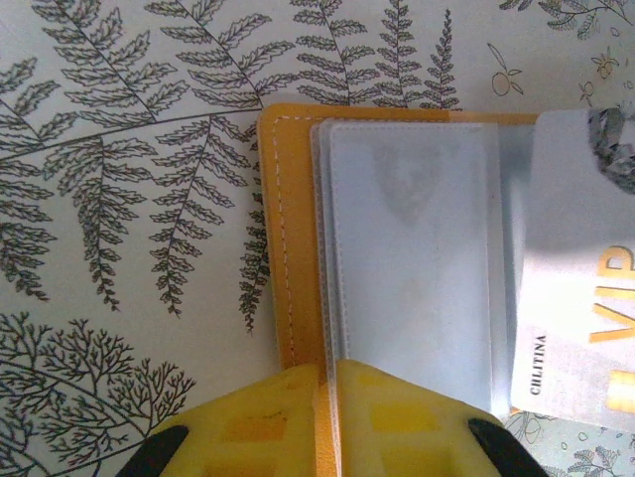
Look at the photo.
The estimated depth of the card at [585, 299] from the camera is 10 centimetres.
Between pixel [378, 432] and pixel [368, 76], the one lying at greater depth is pixel [368, 76].
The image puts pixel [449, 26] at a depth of 12 centimetres.
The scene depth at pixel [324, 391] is 9 centimetres.
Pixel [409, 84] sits 11 centimetres from the camera.
